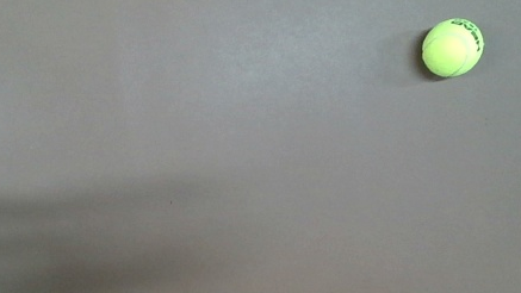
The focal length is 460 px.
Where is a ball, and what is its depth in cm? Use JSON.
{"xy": [452, 45], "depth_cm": 53.4}
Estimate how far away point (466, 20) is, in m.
0.540
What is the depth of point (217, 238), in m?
0.641
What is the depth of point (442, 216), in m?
0.634
